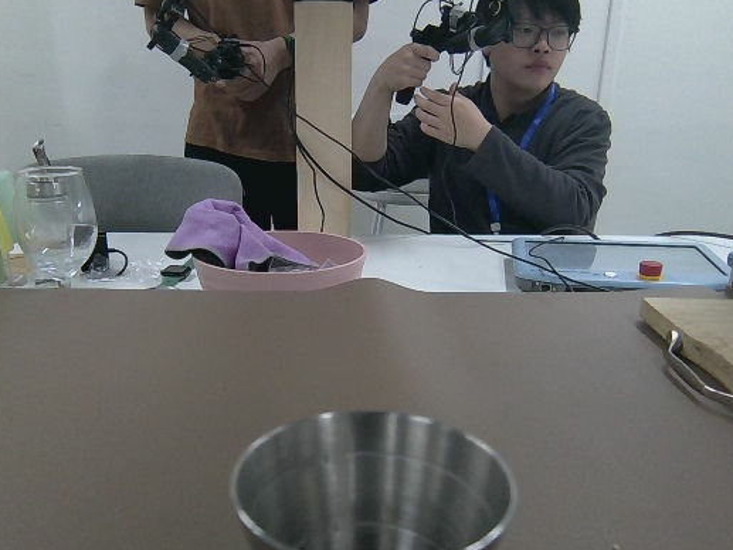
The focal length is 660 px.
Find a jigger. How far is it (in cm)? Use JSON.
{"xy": [375, 515], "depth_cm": 13.2}
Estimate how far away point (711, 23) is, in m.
2.245
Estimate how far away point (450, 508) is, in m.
0.123
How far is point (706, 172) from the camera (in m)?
2.430
